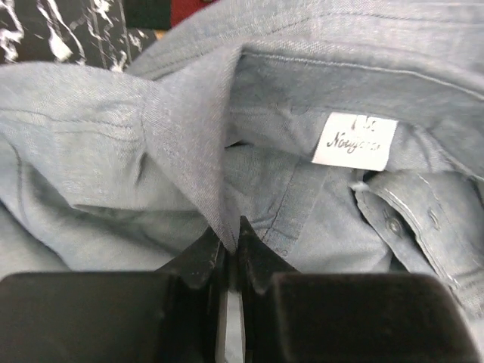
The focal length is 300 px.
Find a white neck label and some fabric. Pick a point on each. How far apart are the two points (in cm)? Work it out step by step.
White neck label: at (355, 141), depth ≈ 12.9 cm
Fabric: at (119, 164), depth ≈ 13.6 cm
Offset across the image ≈ 10.6 cm
Depth offset = 13.6 − 12.9 = 0.7 cm
Total distance = √(offset across the image² + depth offset²) = √(10.6² + 0.7²) = 10.6 cm
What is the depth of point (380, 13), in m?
0.127
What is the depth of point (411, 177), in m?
0.160
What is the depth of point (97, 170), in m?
0.141
